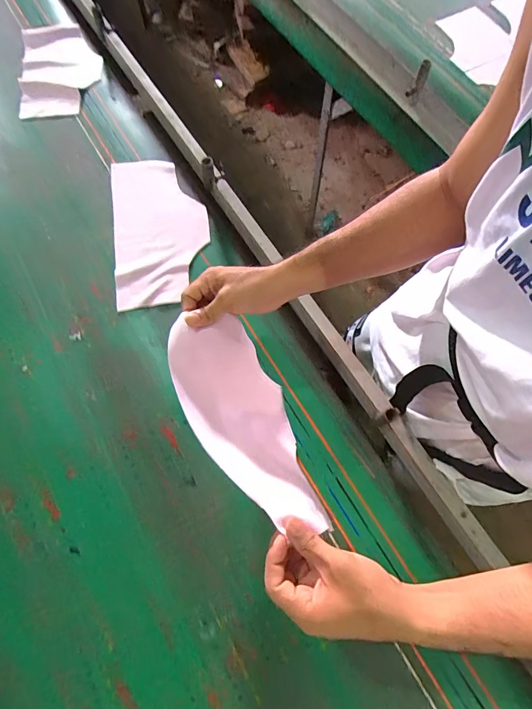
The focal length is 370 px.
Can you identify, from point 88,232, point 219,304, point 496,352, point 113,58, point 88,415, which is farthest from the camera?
point 113,58

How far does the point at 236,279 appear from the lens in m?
0.440

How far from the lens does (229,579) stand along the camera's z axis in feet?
1.558

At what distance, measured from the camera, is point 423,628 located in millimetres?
307

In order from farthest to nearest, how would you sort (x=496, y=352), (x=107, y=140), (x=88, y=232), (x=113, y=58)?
1. (x=113, y=58)
2. (x=107, y=140)
3. (x=88, y=232)
4. (x=496, y=352)

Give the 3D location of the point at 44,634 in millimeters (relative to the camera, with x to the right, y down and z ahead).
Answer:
(-271, 344, 450)

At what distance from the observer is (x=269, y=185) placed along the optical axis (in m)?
1.786

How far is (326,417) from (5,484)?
0.465m

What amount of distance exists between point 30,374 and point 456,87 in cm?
94.1

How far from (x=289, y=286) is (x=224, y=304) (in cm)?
8.4

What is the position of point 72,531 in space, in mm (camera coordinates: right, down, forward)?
(-257, 236, 488)

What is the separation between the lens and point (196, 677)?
0.438m

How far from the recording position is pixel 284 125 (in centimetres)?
190.6

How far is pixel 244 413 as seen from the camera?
1.643 ft

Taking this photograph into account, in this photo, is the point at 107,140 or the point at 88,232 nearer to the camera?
the point at 88,232

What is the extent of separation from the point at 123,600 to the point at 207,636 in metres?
0.113

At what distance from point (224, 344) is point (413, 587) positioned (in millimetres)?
332

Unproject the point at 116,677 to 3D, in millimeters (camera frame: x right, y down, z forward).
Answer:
(-177, 382, 434)

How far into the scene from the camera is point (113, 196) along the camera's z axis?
26.97 inches

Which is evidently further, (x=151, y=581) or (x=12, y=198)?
(x=12, y=198)

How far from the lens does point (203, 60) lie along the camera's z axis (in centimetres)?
218.5

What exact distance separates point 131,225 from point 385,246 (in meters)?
0.455

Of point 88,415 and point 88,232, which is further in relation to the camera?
point 88,232
